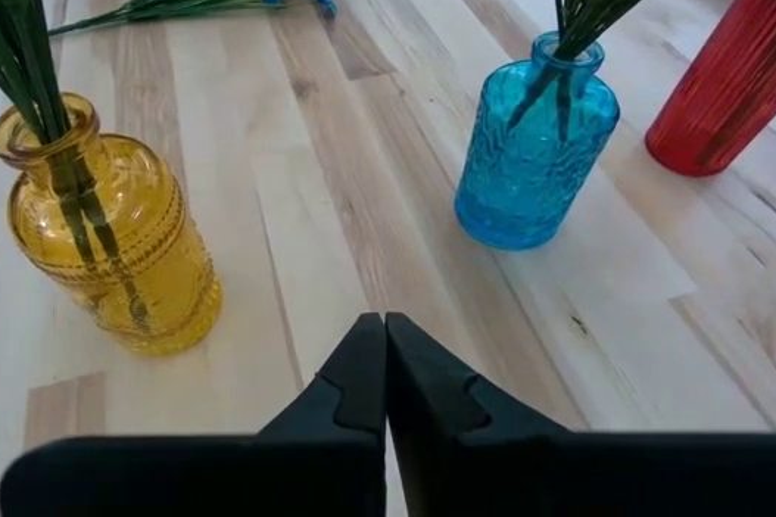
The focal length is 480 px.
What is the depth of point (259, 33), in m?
0.41
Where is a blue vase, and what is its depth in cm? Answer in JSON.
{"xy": [548, 106], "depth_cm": 21.2}
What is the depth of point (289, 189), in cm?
30.7
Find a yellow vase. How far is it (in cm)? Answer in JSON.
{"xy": [103, 229], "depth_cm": 17.4}
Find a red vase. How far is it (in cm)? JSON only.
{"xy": [741, 81], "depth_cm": 25.5}
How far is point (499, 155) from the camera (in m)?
0.23
